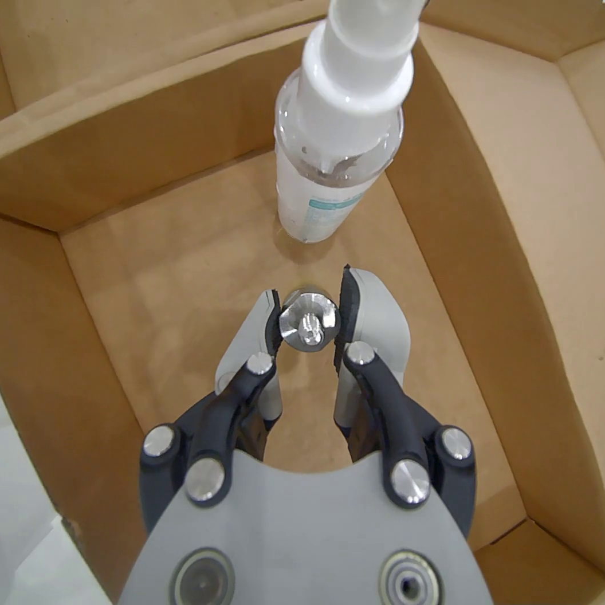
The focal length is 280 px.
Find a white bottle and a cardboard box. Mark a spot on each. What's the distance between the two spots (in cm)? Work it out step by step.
White bottle: pixel (338, 131), depth ≈ 6.8 cm
Cardboard box: pixel (529, 230), depth ≈ 12.3 cm
Gap in the image plane ≈ 9.4 cm
Depth gap = 12.3 - 6.8 = 5.5 cm
Distance = √(gap in the image plane² + depth gap²) = √(9.4² + 5.5²) = 10.9 cm
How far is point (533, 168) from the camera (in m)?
0.139
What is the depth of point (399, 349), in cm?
9.7
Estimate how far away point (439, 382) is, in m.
0.182
